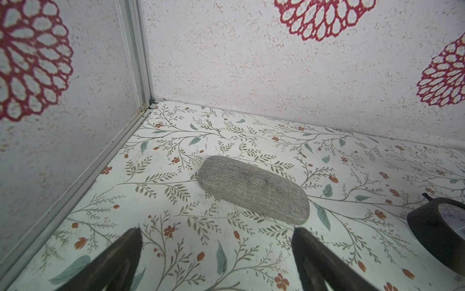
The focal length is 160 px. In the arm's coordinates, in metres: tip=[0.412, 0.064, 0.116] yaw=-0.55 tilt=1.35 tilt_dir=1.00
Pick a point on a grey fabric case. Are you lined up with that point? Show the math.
Grey fabric case: at (253, 189)
Spot straight below the gripper: (212, 285)
Offset right in the image ≈ 0.050 m
Offset up in the image ≈ 0.089 m
Image right, in the arm's axes = (cos(yaw), sin(yaw)) = (cos(-0.55), sin(-0.55)) = (0.853, -0.523)
Image up, in the arm's axes = (-sin(yaw), cos(yaw)) = (0.523, 0.853)
Move = offset right × image right + offset up × image up = 0.050 × (0.853, -0.523) + 0.089 × (0.523, 0.853) = (0.089, 0.050) m
Goal = tip + move = (0.412, 0.064) + (0.089, 0.050) = (0.501, 0.114) m
Distance to move = √(0.089² + 0.050²) = 0.102 m
Lined up (within 0.02 m)? 0.102 ≥ 0.02, so no
